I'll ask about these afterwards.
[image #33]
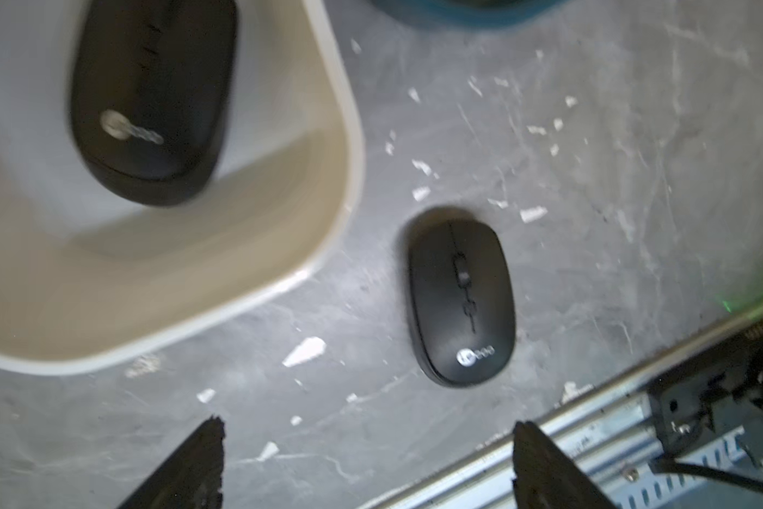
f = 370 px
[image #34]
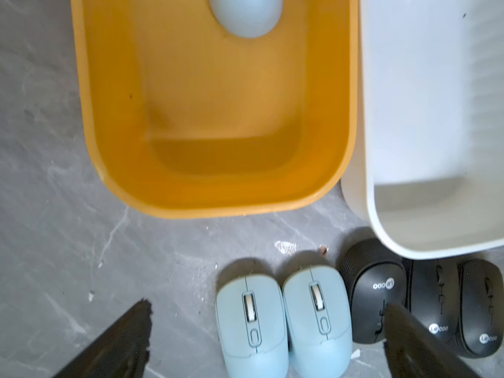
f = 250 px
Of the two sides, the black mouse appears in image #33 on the left.
